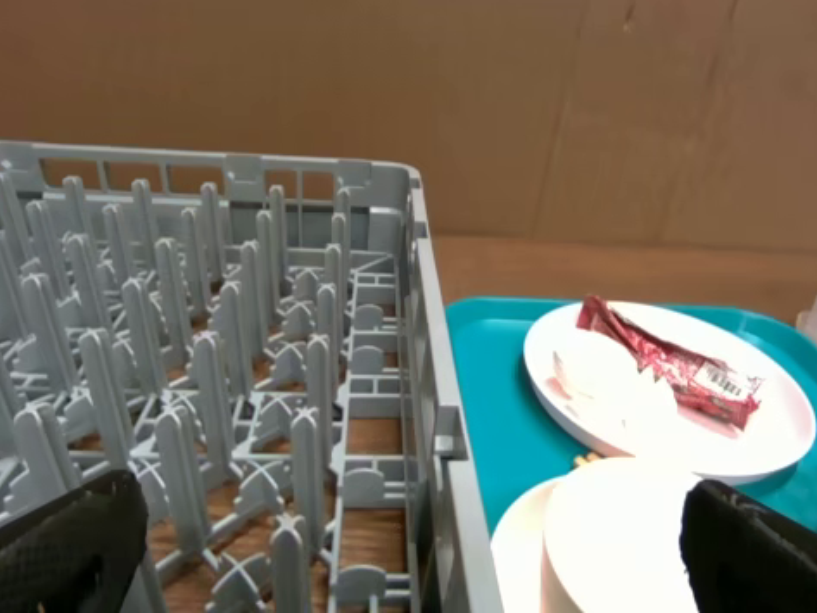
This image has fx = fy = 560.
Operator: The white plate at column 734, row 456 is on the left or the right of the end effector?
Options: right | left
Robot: right
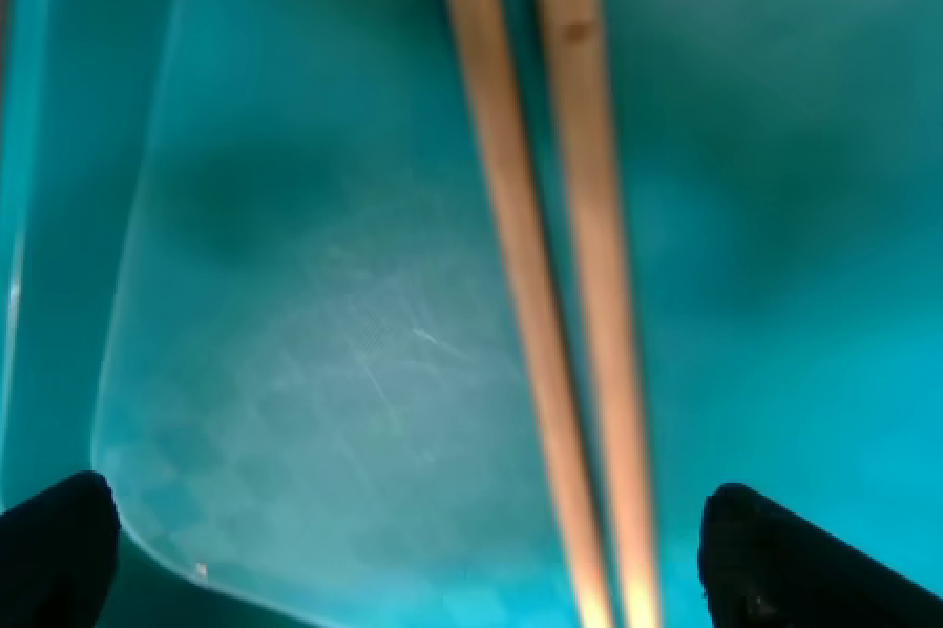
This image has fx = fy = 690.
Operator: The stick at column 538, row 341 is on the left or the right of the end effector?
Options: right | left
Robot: right
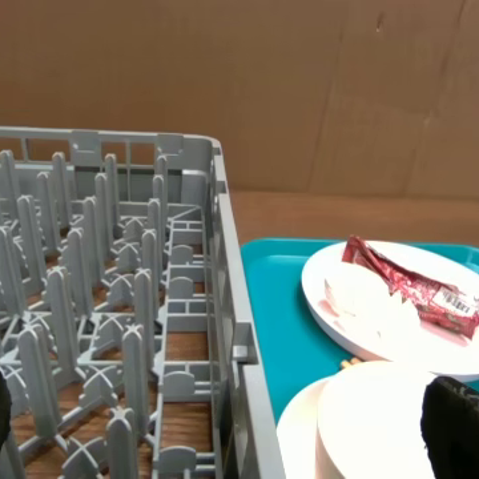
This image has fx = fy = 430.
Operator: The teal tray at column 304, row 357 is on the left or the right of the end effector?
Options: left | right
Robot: right
